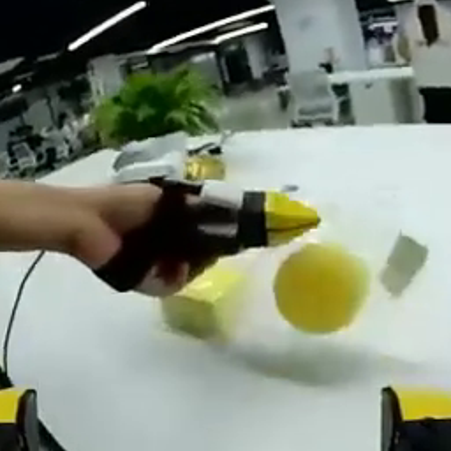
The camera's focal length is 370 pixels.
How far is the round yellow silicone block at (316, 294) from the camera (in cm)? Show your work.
True size: about 7.1 cm
Edge pixels: (300, 328), (340, 247)
Size in pixels = sqrt((340 - 300)^2 + (328 - 247)^2) = 90 px
Depth = focal length * true size / size in pixels = 370 * 7.1 / 90 = 29.2 cm
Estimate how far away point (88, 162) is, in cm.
177.4
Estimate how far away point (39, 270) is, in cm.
68.7
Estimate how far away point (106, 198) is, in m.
0.292
